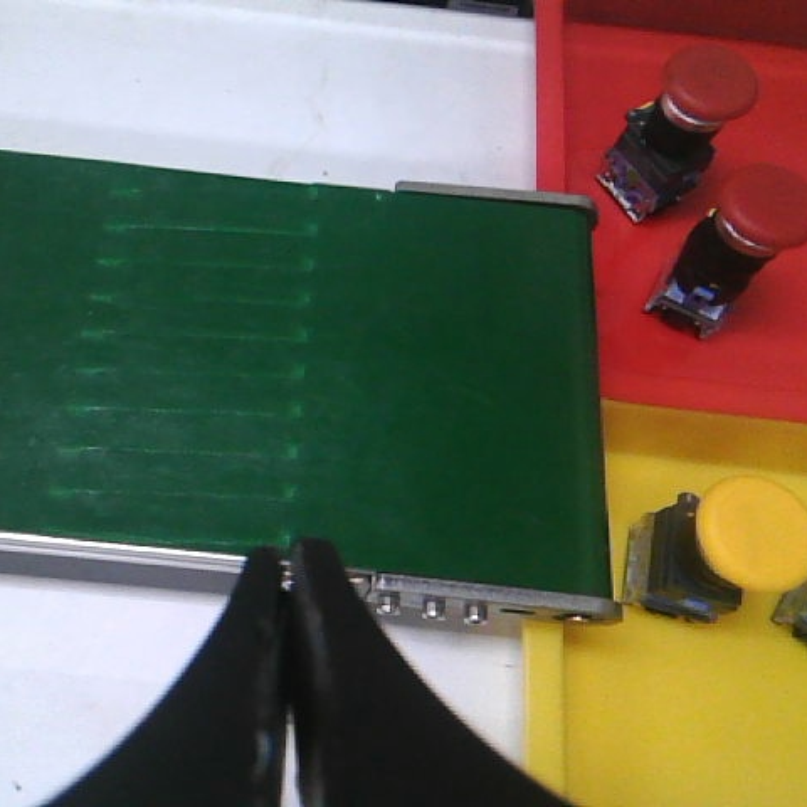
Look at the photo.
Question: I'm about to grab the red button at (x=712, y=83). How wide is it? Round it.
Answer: 4 centimeters

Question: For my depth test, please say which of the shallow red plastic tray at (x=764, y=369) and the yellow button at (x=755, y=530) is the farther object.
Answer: The shallow red plastic tray

